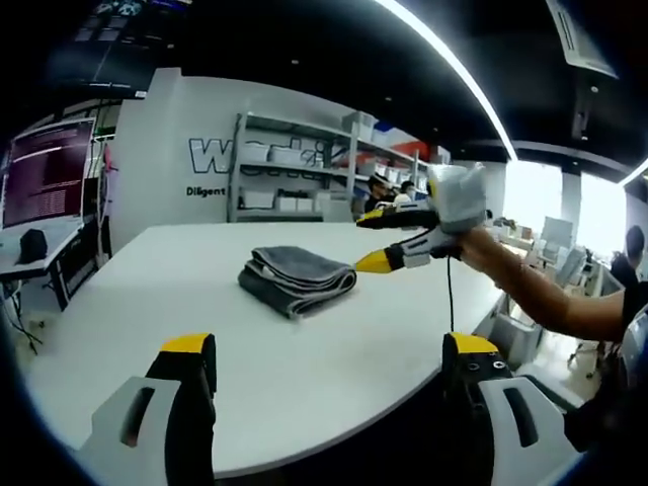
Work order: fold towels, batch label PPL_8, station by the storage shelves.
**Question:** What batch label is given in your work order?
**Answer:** PPL_8

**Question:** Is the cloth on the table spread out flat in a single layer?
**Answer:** No, it's folded.

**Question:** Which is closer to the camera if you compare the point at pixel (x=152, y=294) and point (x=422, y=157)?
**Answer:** point at pixel (x=152, y=294)

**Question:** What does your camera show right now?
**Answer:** A folded grey cloth lies on a white table between gripper jaws with yellow tips, while a person's arm reaches in from the right with another gripper, with shelves and people in the background.

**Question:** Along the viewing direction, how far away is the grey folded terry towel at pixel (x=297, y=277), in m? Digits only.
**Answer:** 0.34

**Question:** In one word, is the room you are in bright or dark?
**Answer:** Bright

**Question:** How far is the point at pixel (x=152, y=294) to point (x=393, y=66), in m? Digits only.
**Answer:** 3.20

